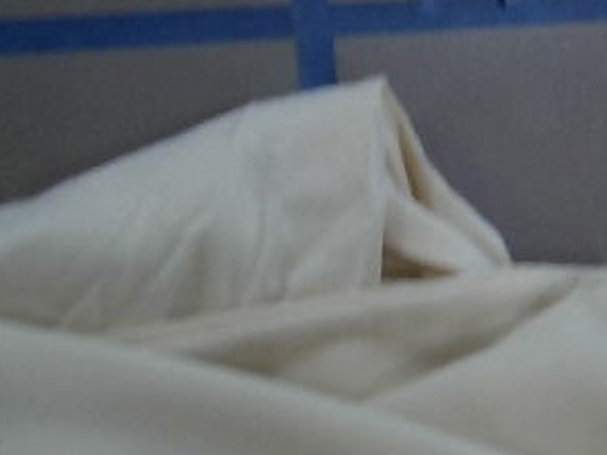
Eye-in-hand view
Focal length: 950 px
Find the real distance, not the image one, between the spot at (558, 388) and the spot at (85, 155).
12.6 cm.
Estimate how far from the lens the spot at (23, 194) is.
23.7 cm.
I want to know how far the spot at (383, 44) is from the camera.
25.1 cm.
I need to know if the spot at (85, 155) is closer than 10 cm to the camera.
No.
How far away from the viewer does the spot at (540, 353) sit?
20.0 cm.
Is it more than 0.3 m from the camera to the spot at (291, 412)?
No.
